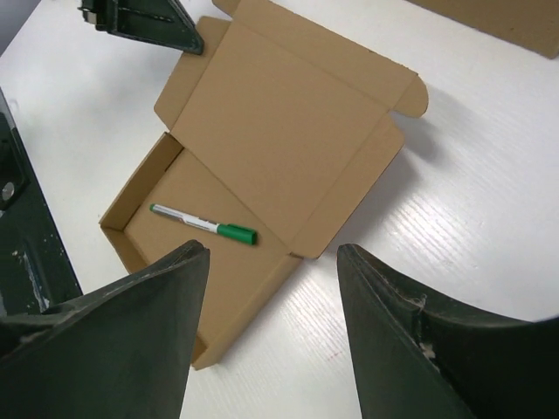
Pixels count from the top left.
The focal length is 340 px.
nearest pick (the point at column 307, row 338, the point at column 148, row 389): point at column 148, row 389
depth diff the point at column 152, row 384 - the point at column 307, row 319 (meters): -0.204
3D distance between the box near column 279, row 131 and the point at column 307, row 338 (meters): 0.175
